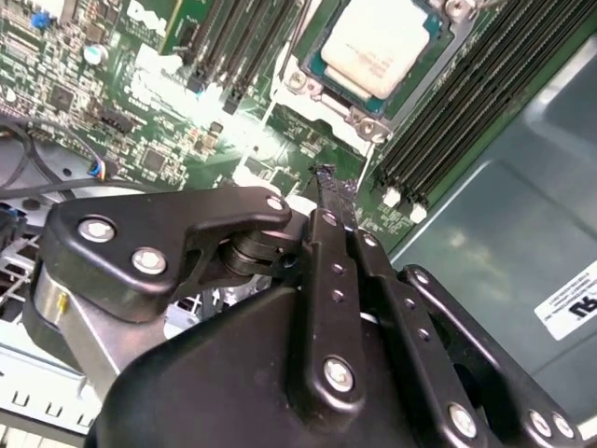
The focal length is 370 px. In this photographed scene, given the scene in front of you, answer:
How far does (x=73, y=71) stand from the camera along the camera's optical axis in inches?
7.79

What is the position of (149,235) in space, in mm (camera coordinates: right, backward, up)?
(-30, -75, -3)

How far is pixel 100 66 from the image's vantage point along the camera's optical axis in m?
0.20

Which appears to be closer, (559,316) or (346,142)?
(559,316)

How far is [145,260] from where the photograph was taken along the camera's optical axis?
6.9 centimetres

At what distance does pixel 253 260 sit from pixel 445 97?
5.92 inches

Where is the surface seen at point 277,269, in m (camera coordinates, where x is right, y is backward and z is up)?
(-0.006, -0.115, -0.015)

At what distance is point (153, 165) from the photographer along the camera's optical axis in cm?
22.6

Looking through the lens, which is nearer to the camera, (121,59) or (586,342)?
(586,342)

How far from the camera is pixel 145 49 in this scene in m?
0.19

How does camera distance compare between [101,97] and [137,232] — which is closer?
[137,232]

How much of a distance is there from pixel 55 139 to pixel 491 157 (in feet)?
0.84

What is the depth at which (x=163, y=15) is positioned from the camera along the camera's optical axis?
7.24 inches

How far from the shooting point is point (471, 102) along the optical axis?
20.2 cm

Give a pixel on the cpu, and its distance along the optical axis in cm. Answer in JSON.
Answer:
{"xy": [378, 42], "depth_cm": 18.1}

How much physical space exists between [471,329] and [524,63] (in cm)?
15.8

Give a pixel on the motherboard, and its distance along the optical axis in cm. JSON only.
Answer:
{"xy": [141, 104], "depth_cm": 20.7}

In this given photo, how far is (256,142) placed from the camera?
217mm

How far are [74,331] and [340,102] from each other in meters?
0.17
